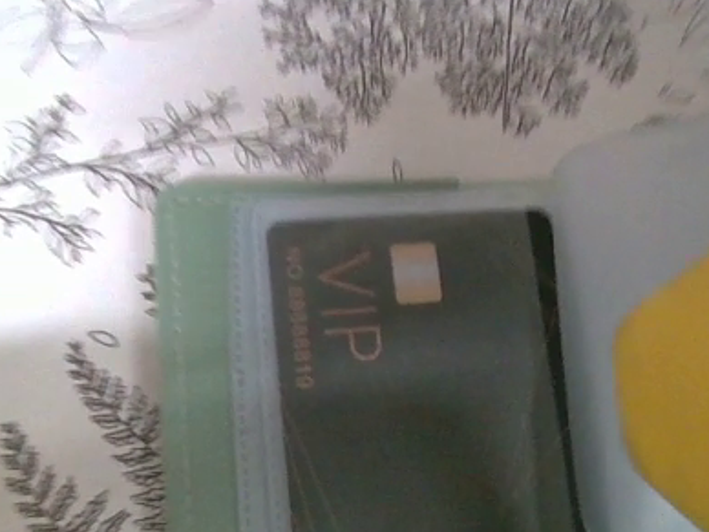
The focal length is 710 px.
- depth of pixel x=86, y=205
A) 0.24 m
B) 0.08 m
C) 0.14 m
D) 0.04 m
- C
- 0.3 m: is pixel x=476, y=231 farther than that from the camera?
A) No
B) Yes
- A
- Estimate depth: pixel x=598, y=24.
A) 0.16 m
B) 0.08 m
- A
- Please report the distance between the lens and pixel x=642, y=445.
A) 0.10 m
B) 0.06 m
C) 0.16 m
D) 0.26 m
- B
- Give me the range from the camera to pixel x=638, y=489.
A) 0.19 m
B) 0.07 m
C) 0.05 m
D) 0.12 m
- D
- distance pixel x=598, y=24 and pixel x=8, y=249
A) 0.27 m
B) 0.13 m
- B
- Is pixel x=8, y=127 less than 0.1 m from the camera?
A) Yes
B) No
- B
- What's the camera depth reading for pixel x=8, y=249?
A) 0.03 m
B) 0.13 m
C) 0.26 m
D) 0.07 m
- B
